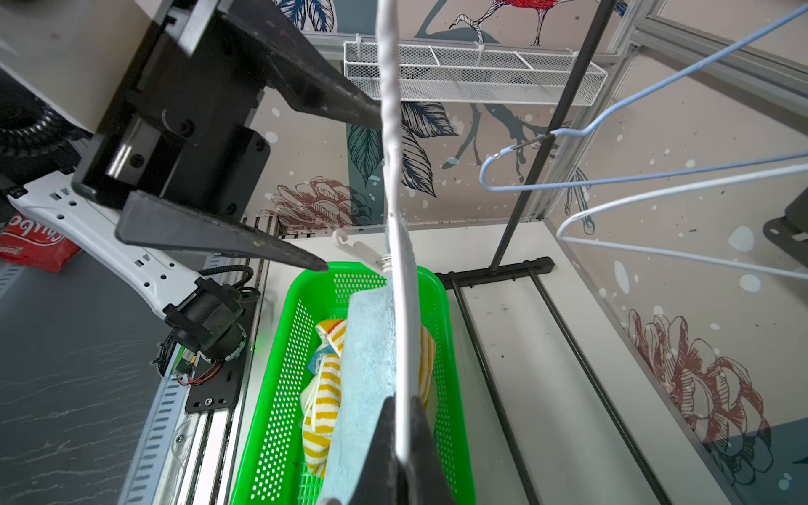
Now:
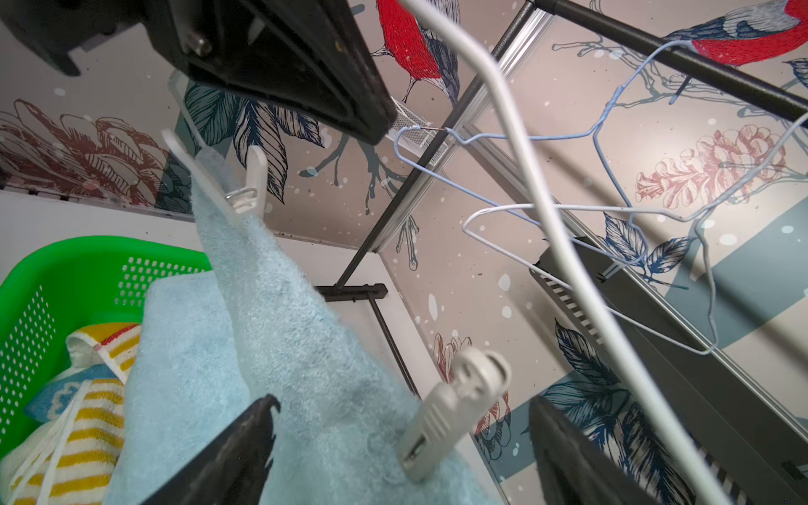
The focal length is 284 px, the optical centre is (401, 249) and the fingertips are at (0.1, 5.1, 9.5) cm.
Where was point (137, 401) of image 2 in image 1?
[341, 373]
